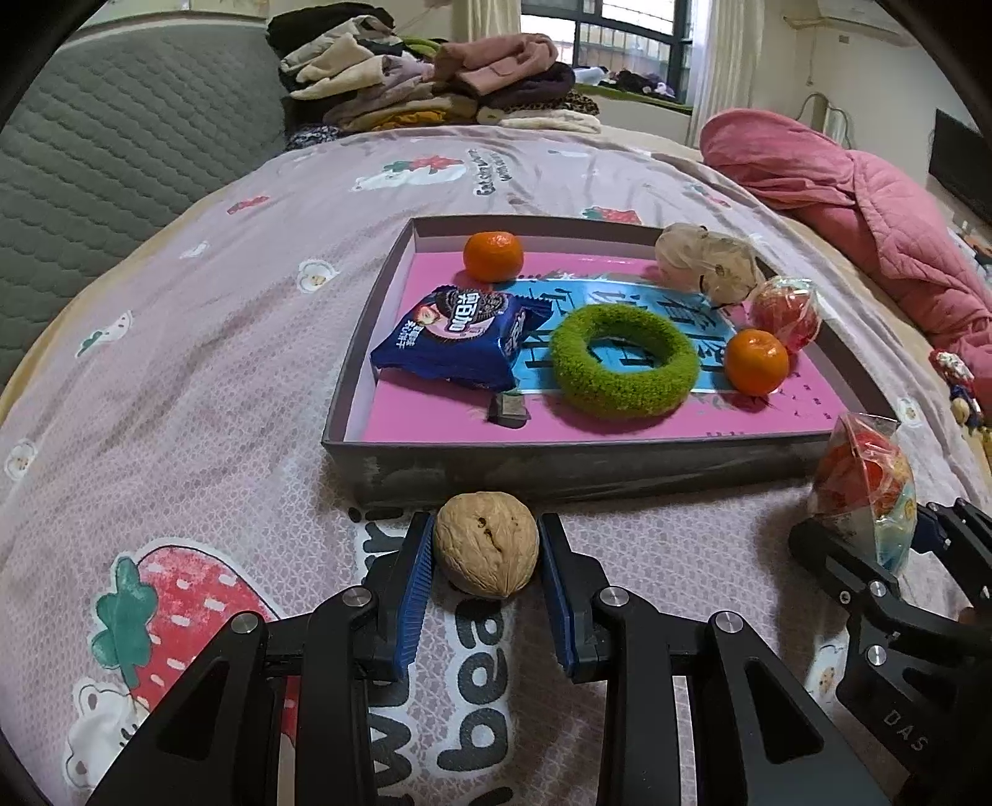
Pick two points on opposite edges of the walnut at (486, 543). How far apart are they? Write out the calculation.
Physical span ~ 3.1 cm
Endpoints: (486, 491), (486, 599)
Span in pixels = 599 - 491 = 108 px
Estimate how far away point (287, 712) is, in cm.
7.7
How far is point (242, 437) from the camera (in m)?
0.16
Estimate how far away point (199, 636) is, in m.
0.09
